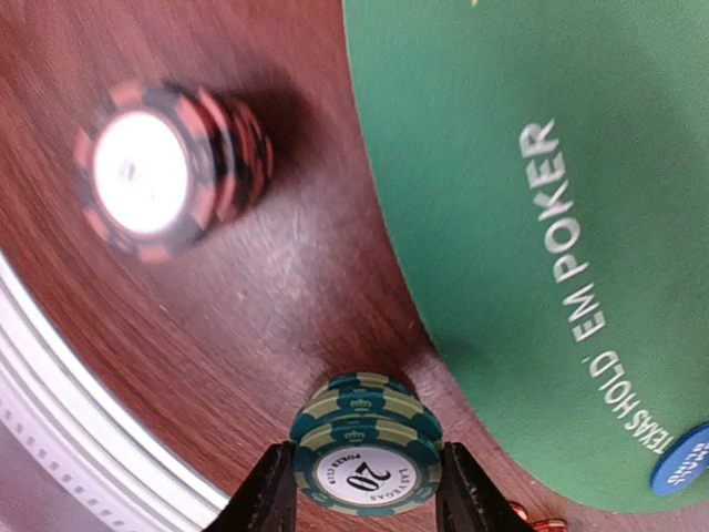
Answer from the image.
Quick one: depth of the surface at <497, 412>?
The camera is 0.119 metres from the surface at <497, 412>.
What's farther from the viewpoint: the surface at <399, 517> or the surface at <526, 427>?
I'd go with the surface at <399, 517>.
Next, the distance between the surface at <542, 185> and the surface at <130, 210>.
~0.106 metres
